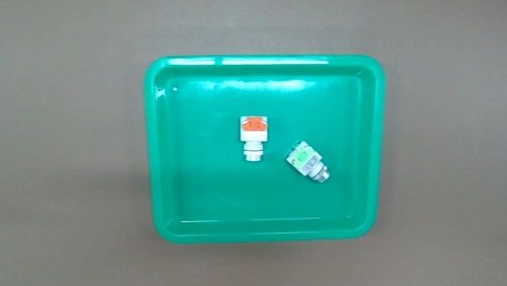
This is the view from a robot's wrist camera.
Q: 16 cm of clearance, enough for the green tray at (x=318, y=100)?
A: No
